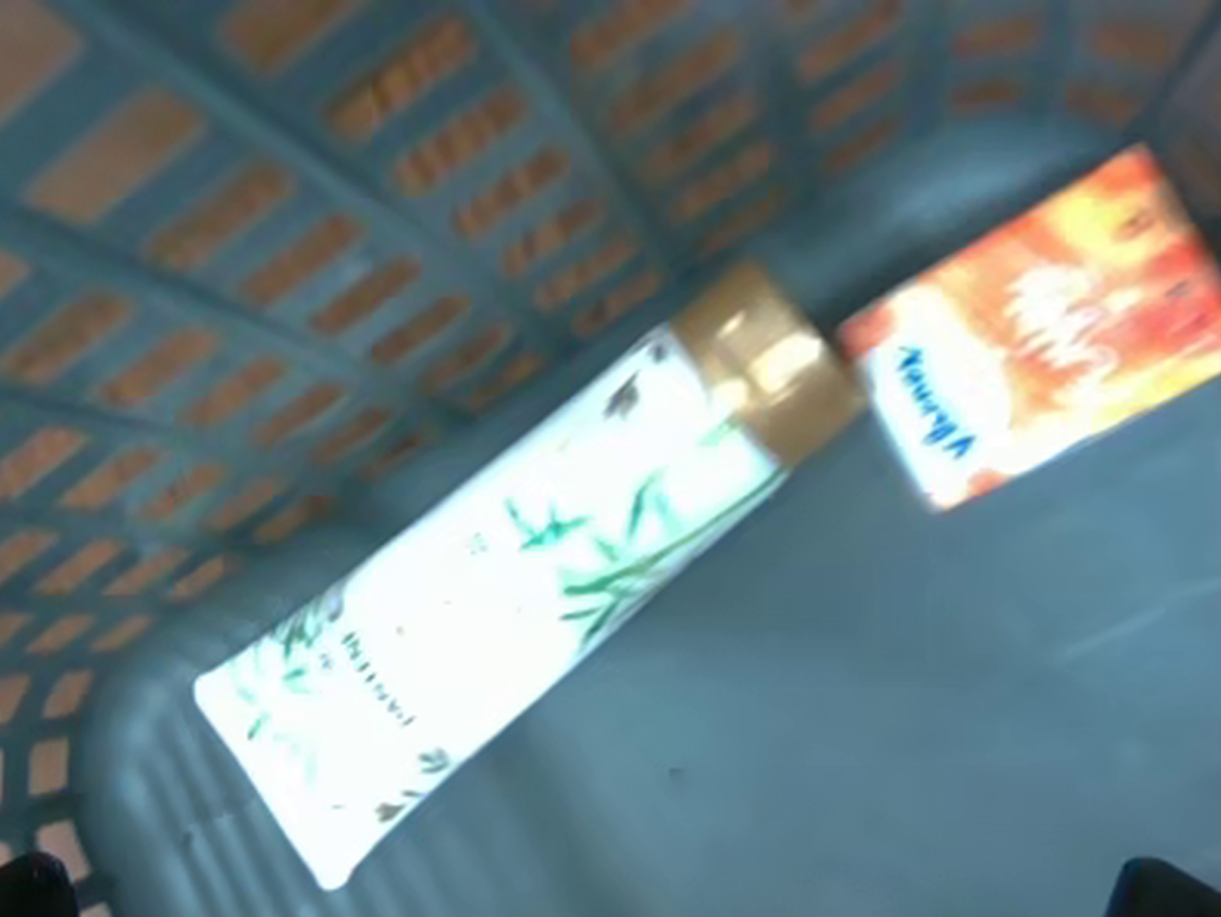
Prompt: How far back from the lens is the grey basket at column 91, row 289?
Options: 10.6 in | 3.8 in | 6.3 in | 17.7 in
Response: 6.3 in

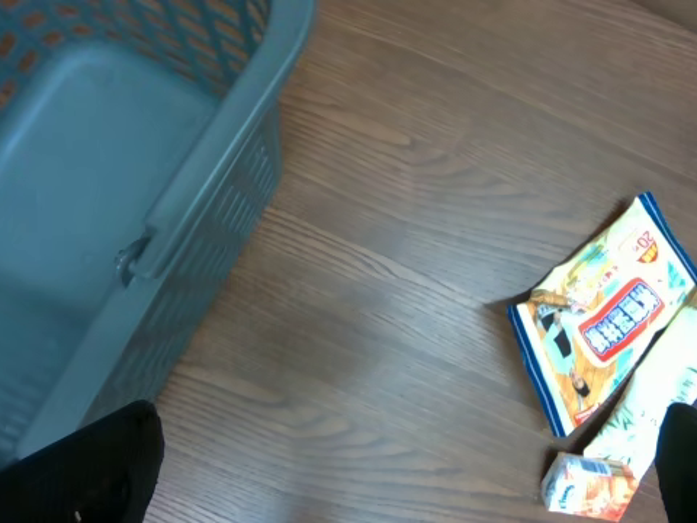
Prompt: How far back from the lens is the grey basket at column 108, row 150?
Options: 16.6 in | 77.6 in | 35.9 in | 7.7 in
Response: 16.6 in

